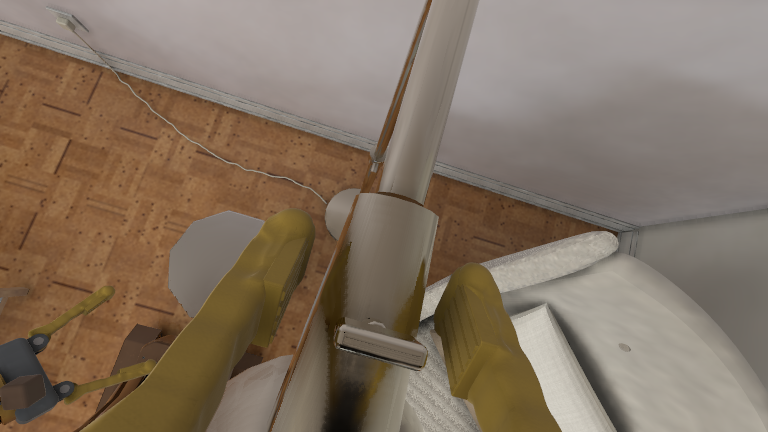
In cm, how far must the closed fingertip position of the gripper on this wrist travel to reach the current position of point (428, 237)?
2.4

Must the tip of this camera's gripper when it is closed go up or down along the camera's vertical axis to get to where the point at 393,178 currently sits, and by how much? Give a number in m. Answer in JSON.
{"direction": "up", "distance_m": 0.034}

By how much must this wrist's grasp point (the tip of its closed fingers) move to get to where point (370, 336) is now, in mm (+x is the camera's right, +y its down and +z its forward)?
(-1, 6, -51)

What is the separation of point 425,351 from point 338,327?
0.068ft

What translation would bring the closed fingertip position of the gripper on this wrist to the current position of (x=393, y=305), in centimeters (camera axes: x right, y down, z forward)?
(0.5, 0.7, -1.9)

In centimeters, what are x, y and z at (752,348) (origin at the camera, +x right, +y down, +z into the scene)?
(106.4, 38.3, 106.5)

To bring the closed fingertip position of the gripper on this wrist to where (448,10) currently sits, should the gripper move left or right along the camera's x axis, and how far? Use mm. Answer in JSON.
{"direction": "right", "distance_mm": 27}

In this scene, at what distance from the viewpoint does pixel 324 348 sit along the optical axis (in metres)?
0.112

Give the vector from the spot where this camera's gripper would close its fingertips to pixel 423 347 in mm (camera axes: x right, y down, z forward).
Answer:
(11, 10, -49)

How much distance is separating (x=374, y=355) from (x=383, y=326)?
1.7 centimetres

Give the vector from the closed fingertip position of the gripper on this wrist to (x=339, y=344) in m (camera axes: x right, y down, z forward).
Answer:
(-0.008, 0.008, -0.052)

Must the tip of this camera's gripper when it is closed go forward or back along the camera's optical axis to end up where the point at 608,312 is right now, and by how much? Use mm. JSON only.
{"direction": "forward", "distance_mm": 550}

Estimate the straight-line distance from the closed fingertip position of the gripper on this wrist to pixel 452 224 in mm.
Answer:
1502

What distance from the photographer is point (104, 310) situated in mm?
1381

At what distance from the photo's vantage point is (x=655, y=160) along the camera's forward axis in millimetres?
1051

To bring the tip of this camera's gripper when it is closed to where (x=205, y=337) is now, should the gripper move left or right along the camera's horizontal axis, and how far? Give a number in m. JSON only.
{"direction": "left", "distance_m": 0.033}

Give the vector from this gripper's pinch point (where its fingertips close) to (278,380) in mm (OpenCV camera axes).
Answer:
(-39, 44, 10)

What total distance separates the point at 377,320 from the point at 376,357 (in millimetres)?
21

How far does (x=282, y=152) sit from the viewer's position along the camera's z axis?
1.554 metres

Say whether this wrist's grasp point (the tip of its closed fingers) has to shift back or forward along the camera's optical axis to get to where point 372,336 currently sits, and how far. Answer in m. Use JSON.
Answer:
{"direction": "back", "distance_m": 0.051}
